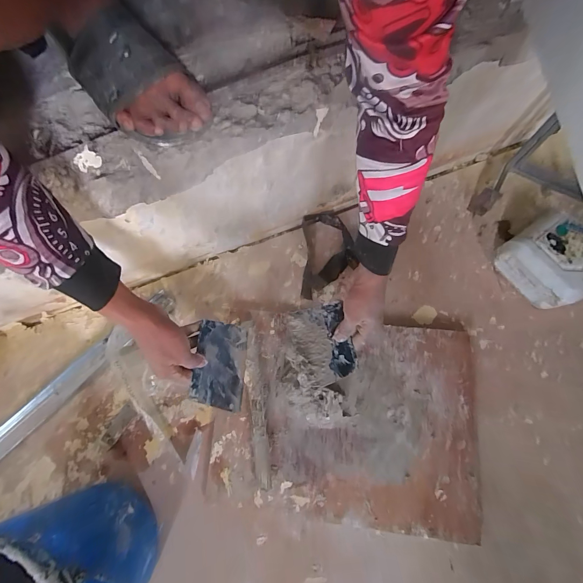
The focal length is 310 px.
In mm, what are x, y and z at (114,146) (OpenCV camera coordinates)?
(-250, -205, 432)

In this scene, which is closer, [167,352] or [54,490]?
[167,352]

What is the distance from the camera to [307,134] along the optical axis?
0.44 meters

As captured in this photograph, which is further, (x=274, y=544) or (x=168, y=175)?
(x=274, y=544)

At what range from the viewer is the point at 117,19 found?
36.4 cm

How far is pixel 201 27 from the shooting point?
18.01 inches

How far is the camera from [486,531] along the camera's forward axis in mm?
556

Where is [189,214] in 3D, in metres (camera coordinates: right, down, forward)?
(-0.172, -0.128, 0.512)

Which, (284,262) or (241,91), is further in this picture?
(284,262)

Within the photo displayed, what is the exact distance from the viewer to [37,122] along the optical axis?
42.9 cm

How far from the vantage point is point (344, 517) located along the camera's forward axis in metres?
0.54

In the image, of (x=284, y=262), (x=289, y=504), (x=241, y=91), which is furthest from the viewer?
(x=284, y=262)

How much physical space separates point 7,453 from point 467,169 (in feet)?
3.67

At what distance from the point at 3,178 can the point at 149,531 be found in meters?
0.57

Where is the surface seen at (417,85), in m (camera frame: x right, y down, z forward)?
(0.116, -0.190, 0.281)

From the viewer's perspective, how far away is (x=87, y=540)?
1.285 ft

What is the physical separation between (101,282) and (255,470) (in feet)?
1.38

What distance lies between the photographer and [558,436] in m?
0.58

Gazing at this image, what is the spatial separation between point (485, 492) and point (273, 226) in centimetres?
65.8

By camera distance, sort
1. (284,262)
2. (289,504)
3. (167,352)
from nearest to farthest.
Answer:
1. (167,352)
2. (289,504)
3. (284,262)

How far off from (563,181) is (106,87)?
34.92 inches

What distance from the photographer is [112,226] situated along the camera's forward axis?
478 millimetres

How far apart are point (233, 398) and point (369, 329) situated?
0.25m
